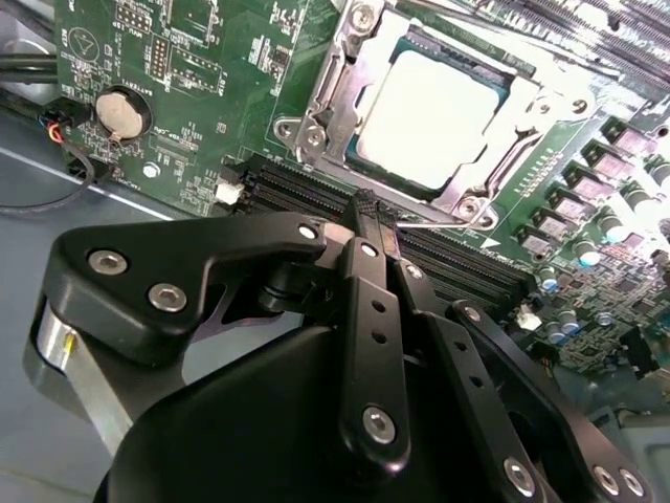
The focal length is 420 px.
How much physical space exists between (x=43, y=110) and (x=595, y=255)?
0.234 m

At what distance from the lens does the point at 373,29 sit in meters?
0.137

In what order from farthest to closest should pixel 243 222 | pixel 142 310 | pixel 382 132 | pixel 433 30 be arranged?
pixel 382 132 > pixel 433 30 > pixel 243 222 > pixel 142 310

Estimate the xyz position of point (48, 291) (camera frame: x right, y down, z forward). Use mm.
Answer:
(-48, 7, 70)

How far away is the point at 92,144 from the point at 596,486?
0.215m

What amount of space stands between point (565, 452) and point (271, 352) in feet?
0.204

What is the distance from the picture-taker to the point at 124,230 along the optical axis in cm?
8.0

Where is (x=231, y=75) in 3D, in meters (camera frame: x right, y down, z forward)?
(-0.039, -0.067, 0.159)

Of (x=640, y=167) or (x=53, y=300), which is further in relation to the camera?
(x=640, y=167)

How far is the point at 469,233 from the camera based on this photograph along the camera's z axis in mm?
186

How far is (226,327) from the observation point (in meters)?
0.101

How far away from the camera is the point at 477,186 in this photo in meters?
0.166

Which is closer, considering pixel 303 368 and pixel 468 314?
pixel 303 368

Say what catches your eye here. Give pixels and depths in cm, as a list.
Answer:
- silvery cpu cover (327, 88): 15.1 cm
- thin silver lever rod (430, 225): 18.4 cm
- coin battery (118, 114): 17.1 cm

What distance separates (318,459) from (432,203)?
0.129m

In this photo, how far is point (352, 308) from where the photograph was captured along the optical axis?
8.7 cm

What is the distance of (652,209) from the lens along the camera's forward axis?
0.156 m

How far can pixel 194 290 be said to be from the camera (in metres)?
0.075
